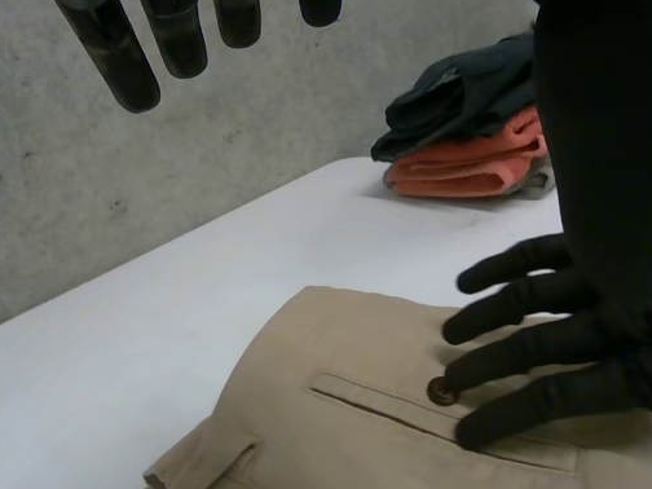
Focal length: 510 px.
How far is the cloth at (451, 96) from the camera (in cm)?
54.2
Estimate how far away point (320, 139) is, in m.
0.926
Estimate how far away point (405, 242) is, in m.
0.543
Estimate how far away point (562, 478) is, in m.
0.213
